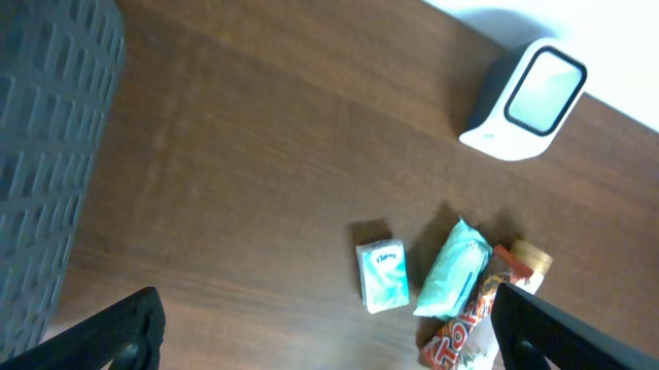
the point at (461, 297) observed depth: 0.40 m.
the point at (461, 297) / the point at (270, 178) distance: 0.27 m.
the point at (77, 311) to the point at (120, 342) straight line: 0.34 m.
